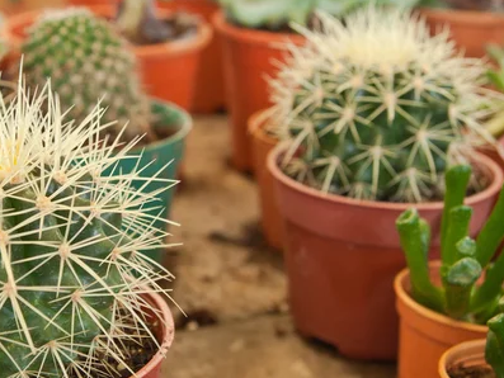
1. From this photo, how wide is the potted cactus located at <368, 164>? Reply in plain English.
A grasp on the potted cactus located at <368, 164> requires a jaw opening of about 4.4 inches.
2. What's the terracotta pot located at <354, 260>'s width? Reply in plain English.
Measured across, the terracotta pot located at <354, 260> comes to 4.7 inches.
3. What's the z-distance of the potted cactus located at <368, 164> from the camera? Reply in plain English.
Seen from the camera, the potted cactus located at <368, 164> lies at a depth of 26.3 inches.
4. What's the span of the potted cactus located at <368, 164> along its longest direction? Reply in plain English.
The longest visible dimension of the potted cactus located at <368, 164> is 6.7 inches.
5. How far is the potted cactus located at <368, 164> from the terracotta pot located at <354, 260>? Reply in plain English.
In the real scene, the potted cactus located at <368, 164> and the terracotta pot located at <354, 260> are separated by 1.9 inches, point to point.
